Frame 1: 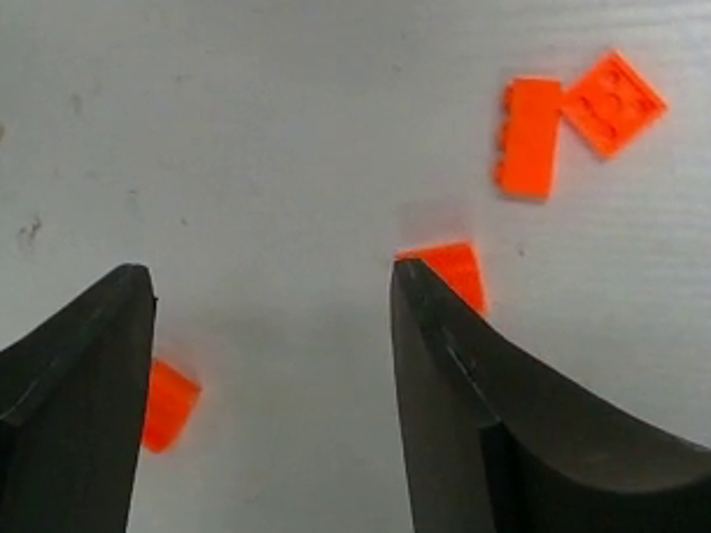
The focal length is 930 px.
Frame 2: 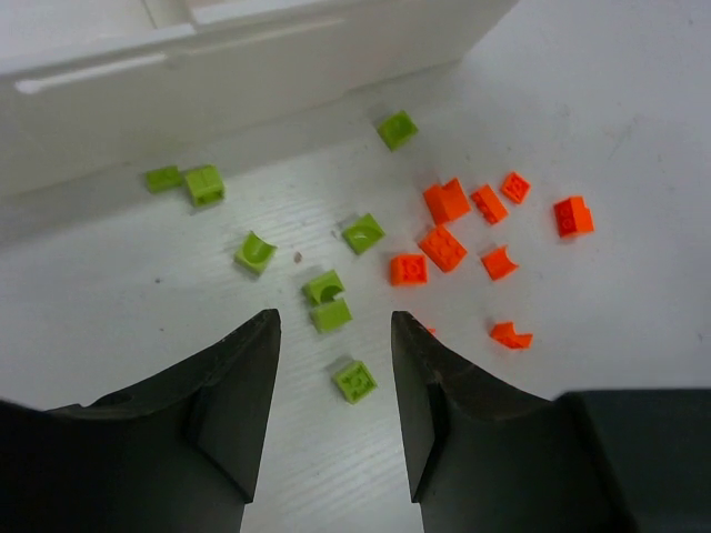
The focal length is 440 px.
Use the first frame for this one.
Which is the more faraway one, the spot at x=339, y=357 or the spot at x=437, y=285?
the spot at x=339, y=357
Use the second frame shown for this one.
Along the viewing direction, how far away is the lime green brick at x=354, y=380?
223 millimeters
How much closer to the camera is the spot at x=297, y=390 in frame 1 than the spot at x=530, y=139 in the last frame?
82 millimeters
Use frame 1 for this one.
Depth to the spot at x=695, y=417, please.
190 millimeters
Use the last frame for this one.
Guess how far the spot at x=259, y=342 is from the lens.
116 millimeters
